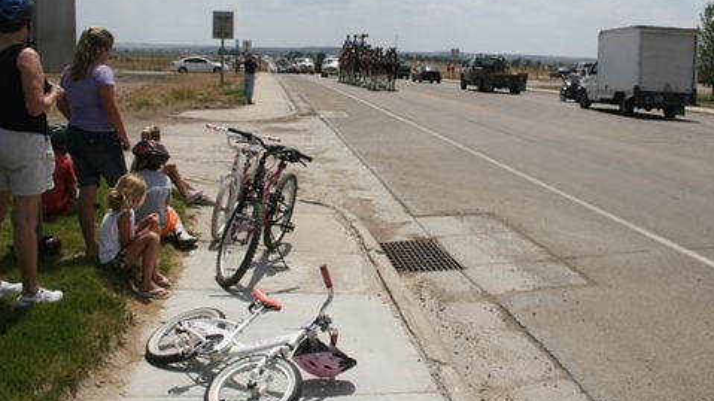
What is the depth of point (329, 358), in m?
4.402
